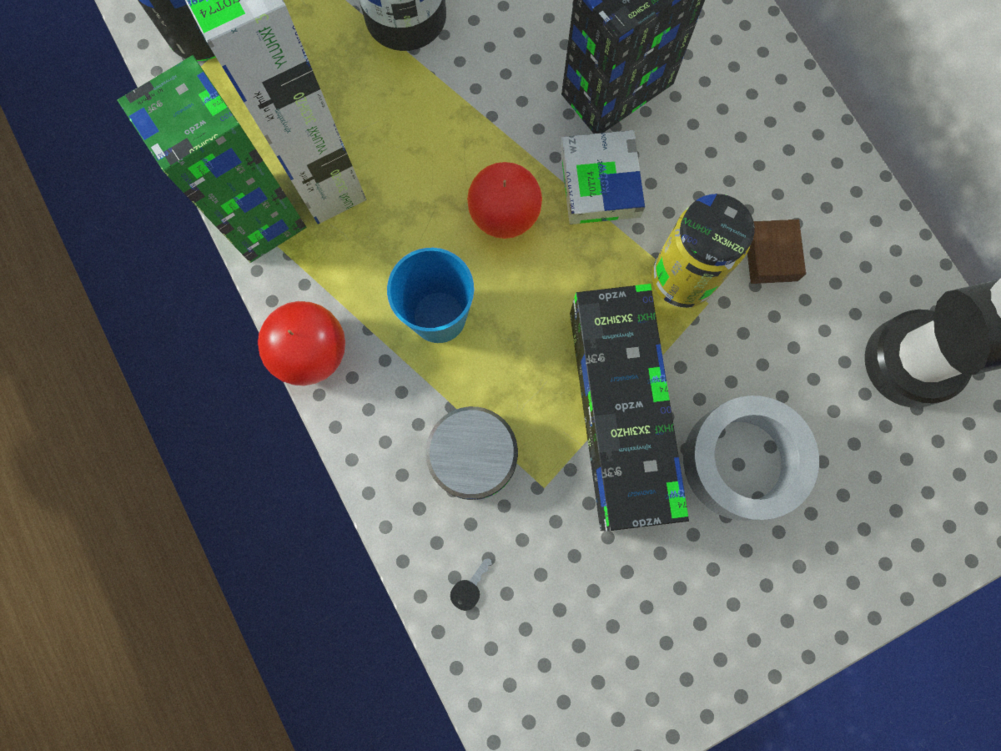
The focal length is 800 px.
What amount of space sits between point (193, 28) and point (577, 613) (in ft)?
2.23

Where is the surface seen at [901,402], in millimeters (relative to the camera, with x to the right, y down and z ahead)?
(381, 26, 762)

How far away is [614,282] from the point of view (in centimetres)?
79.9

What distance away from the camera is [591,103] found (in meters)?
0.79

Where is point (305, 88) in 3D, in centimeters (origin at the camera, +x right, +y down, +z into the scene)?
(-14.6, -21.6, 60.2)

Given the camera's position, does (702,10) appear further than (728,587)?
Yes

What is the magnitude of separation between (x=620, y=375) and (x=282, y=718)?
3.020ft

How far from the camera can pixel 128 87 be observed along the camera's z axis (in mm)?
1503

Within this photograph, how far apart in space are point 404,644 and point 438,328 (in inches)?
30.90

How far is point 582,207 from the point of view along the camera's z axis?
784 mm

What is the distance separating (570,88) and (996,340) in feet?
1.48

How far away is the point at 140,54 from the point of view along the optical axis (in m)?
0.85

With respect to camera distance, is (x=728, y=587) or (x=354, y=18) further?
(x=354, y=18)

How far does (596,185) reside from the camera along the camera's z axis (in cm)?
78.9

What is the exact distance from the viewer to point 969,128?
0.75m

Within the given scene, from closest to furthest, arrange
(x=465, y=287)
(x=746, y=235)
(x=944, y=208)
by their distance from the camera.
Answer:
(x=746, y=235), (x=465, y=287), (x=944, y=208)

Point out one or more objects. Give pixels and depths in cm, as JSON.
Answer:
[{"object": "key", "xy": [469, 589], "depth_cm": 73.9}, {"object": "box", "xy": [626, 409], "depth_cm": 70.2}]

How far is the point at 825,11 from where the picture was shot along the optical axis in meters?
0.86
